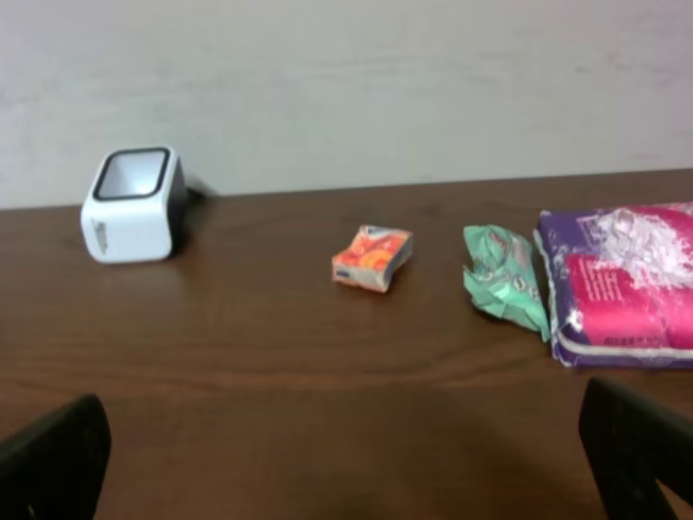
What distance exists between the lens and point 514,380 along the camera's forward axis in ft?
1.063

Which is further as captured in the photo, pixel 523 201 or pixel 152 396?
pixel 523 201

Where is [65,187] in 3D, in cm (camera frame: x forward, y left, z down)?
(61.6, 37.8, -9.8)

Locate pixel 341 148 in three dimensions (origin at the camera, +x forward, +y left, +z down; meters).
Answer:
(0.596, 0.007, -0.142)

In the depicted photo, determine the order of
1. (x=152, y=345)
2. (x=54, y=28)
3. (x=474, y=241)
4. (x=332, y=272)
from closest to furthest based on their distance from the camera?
(x=152, y=345) < (x=474, y=241) < (x=332, y=272) < (x=54, y=28)

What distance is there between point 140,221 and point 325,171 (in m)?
0.245

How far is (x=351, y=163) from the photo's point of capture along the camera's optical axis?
0.606 m

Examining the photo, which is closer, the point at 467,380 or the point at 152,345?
the point at 467,380

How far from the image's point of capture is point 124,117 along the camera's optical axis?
57.0 cm

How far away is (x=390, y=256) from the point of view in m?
0.407

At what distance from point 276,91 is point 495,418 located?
43.7cm

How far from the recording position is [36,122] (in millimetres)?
572

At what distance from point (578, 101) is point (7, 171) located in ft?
2.409

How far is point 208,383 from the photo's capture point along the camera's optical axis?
0.337 meters

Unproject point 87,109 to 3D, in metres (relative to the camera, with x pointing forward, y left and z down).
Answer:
(0.565, 0.320, -0.186)

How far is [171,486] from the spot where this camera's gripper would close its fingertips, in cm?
22.2

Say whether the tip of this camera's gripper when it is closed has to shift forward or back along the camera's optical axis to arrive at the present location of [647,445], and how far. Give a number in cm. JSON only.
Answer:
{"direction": "back", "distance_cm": 1.9}

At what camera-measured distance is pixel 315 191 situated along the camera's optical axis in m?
0.622

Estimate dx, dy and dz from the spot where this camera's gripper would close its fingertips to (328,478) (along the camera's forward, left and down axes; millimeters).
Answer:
(173, 8, 91)

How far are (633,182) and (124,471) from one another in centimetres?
62.6

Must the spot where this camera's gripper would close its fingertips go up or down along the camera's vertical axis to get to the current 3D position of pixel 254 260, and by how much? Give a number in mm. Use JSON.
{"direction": "up", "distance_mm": 34}

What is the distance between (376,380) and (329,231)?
0.228m

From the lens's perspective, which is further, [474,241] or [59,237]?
[59,237]

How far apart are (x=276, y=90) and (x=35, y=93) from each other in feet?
0.966

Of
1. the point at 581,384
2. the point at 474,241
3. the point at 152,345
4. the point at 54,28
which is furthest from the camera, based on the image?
the point at 54,28

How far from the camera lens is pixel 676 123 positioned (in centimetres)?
58.7

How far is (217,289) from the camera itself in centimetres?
43.8
